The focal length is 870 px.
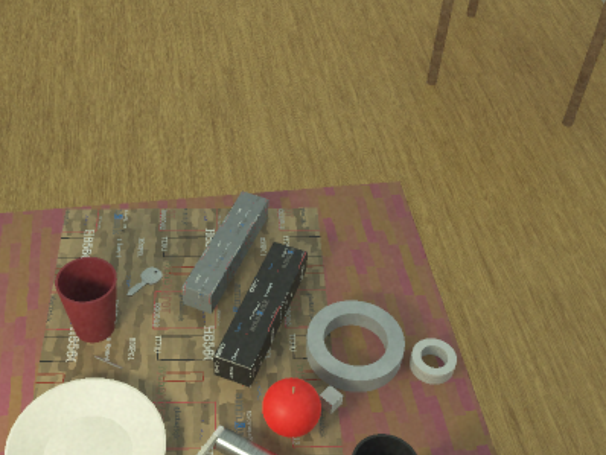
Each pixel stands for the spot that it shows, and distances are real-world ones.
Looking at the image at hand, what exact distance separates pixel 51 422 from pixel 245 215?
36.3cm

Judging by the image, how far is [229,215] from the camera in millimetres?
1138

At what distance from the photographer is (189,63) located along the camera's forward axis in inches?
96.38

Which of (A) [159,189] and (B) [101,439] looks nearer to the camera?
(B) [101,439]

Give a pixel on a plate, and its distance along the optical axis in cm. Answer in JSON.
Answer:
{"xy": [84, 451], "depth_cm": 93.0}

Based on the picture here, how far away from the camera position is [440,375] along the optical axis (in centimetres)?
101.0

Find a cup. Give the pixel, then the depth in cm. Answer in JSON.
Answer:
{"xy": [89, 286], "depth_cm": 103.3}

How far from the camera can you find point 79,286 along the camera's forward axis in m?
1.026

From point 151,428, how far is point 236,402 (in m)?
0.103

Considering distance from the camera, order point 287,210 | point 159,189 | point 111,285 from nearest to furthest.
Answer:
point 111,285 < point 287,210 < point 159,189

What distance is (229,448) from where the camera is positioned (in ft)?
3.032

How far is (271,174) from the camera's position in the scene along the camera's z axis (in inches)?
84.85

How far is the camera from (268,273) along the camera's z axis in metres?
1.072

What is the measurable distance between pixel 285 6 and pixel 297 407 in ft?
6.400

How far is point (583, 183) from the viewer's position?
219.8cm

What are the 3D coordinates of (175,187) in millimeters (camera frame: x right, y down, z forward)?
(-310, -96, 2102)

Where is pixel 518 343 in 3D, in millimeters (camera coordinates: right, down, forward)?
(450, 242, 1848)

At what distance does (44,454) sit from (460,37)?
79.14 inches
